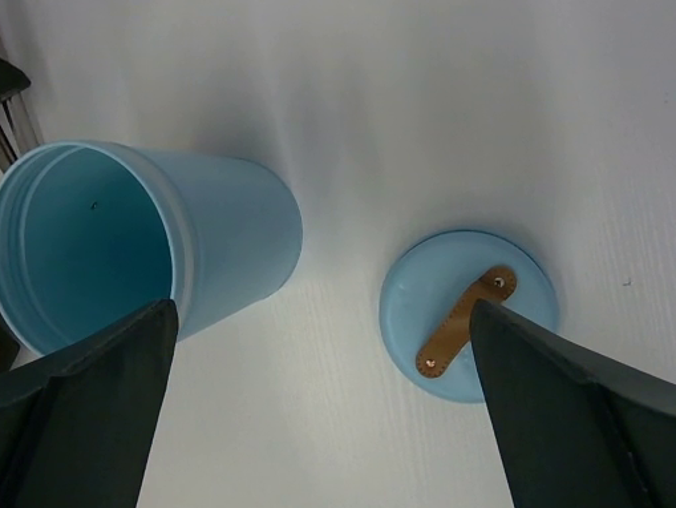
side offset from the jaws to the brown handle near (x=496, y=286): right by 99 mm
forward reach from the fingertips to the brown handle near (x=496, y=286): 93 mm
